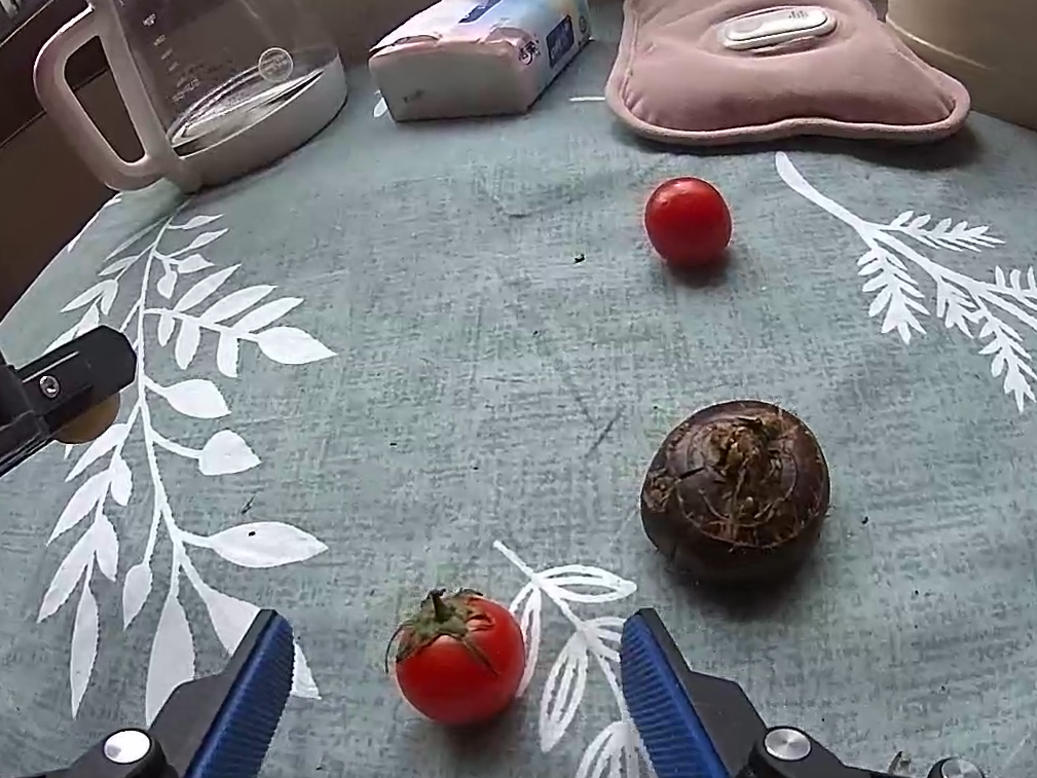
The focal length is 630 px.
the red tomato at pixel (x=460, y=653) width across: 2.5 cm
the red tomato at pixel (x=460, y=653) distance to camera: 11.4 cm
